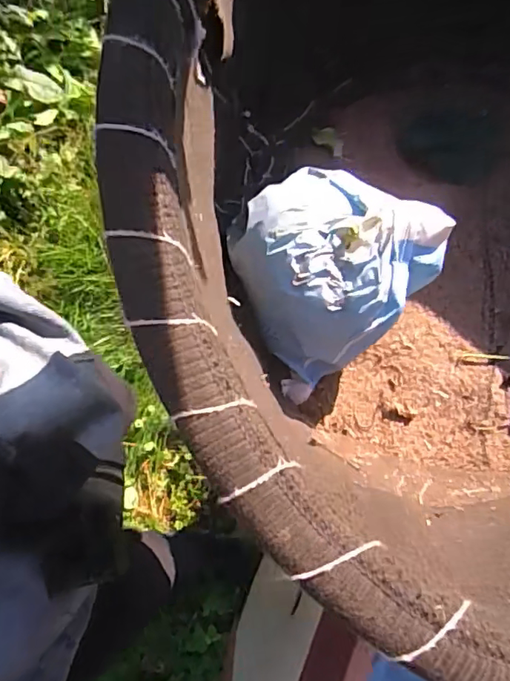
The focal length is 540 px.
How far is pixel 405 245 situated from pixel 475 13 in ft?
0.65

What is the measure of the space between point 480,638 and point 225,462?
79mm

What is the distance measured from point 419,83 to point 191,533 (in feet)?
3.35

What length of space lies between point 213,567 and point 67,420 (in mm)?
896

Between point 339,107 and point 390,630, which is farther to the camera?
point 339,107

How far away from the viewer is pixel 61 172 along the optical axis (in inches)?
47.45

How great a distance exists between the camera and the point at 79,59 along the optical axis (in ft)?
4.46

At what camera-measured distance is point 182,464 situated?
1229mm

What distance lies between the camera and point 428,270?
0.28 m

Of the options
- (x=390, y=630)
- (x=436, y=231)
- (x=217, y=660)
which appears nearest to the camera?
(x=390, y=630)

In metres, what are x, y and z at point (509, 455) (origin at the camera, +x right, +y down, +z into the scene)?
(0.158, 0.071, 0.337)

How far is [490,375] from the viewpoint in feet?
1.12

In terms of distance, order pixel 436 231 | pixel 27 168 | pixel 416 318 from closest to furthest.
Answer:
pixel 436 231, pixel 416 318, pixel 27 168

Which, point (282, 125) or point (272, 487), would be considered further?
point (282, 125)

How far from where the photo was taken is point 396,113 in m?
0.37

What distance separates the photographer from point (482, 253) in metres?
0.36

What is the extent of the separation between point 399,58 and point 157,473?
1.04 metres

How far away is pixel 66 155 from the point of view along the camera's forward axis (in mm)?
1213

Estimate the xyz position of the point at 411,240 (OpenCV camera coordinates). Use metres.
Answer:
(0.078, -0.049, 0.269)

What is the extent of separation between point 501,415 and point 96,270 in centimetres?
98.6

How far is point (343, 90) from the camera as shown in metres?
0.37

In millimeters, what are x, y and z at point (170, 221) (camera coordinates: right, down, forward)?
(-24, -34, 154)
